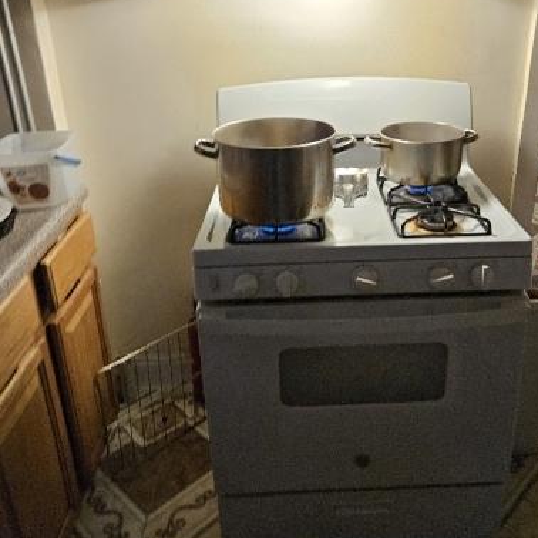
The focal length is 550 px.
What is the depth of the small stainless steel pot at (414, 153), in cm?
133.2
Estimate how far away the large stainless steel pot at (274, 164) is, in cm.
113.6
